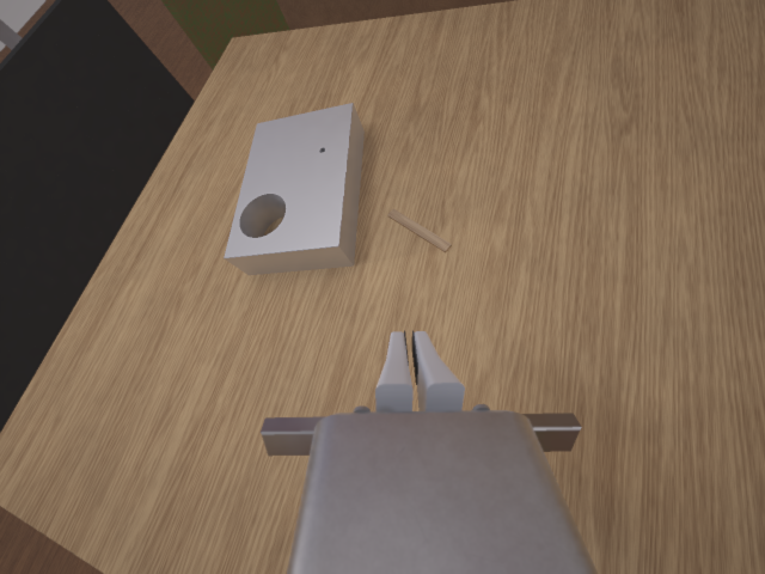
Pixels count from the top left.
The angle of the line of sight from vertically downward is 28°.
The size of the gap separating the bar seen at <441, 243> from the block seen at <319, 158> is 3.5 cm.
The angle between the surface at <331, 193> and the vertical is 90°.
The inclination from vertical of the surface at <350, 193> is 0°.
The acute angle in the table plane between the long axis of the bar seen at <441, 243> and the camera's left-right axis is 43°.
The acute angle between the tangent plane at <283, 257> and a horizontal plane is 88°.
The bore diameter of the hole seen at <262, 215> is 5.5 cm.
